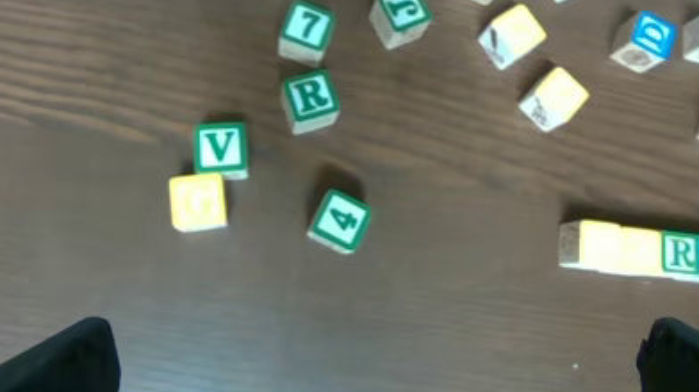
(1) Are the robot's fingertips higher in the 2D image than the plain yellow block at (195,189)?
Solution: no
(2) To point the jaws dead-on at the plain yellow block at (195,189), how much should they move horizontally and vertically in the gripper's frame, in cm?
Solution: left: 10.7 cm, then down: 10.2 cm
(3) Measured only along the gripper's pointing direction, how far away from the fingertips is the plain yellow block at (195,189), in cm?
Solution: 22.7 cm
